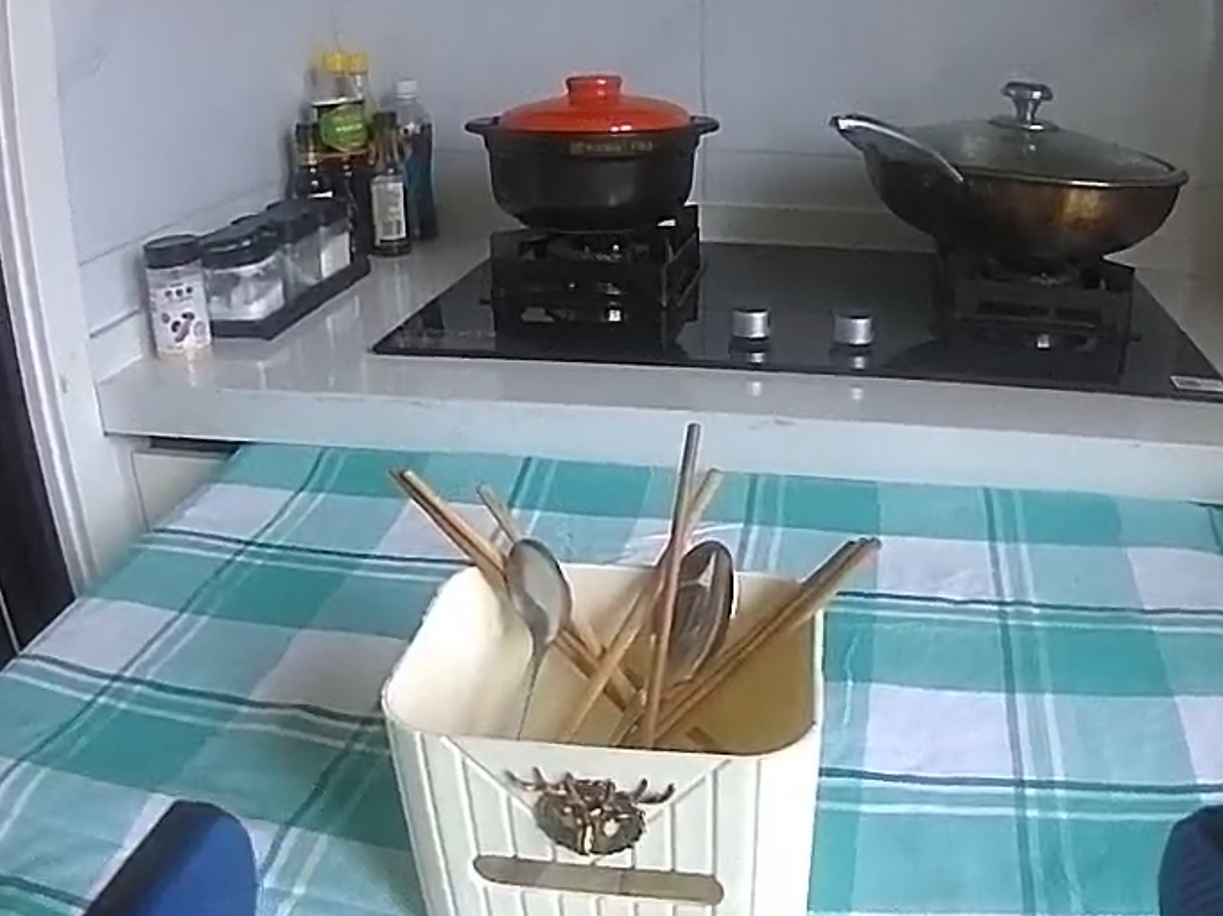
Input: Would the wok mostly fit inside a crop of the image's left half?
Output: no
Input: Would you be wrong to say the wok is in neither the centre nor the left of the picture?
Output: no
